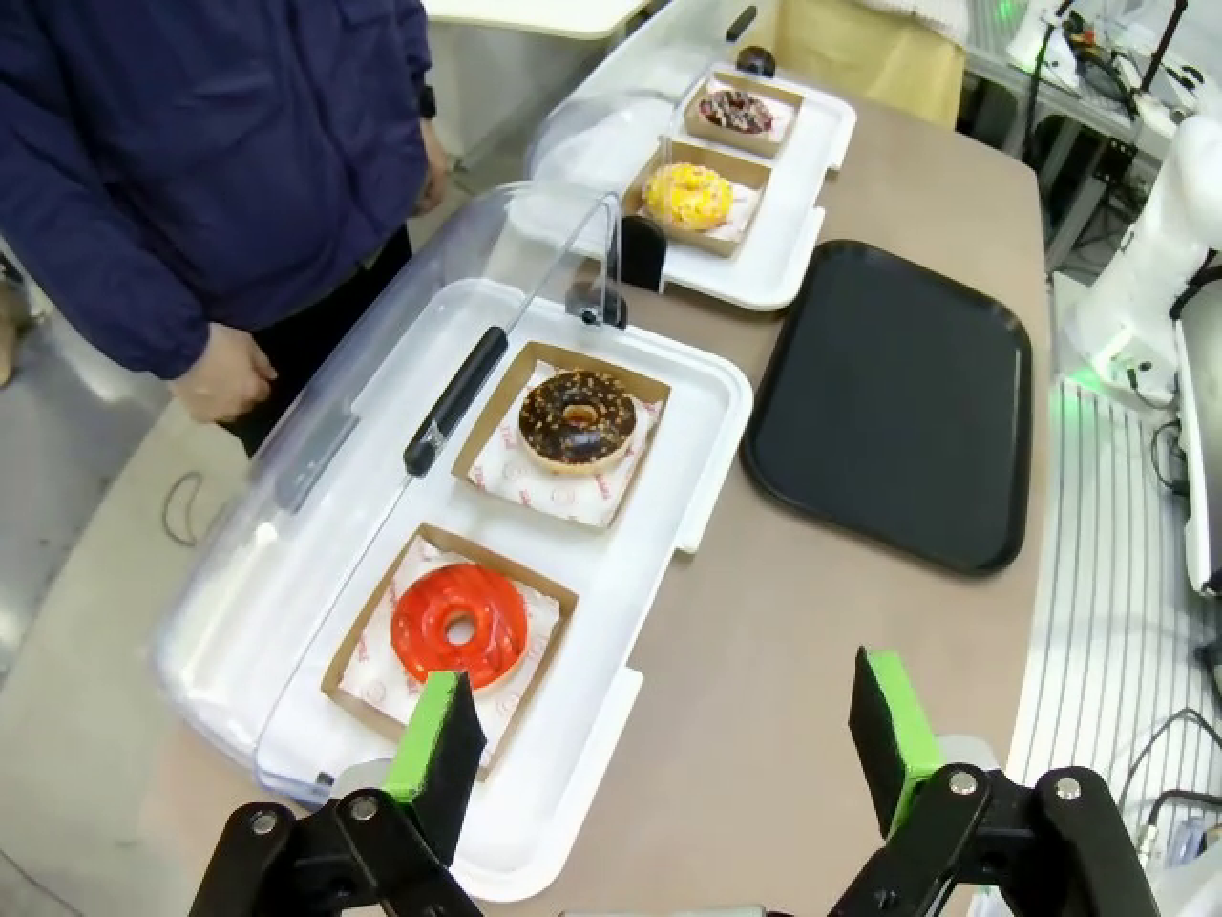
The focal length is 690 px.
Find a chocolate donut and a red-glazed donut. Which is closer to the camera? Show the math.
Chocolate donut: pixel (579, 415), depth ≈ 55.0 cm
Red-glazed donut: pixel (451, 593), depth ≈ 46.0 cm
Comparison: 46.0 < 55.0
Answer: red-glazed donut
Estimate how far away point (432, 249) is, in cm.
52.4
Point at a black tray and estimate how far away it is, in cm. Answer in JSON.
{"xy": [888, 430], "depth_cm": 58.9}
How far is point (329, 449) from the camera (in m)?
0.525
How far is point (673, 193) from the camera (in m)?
0.680
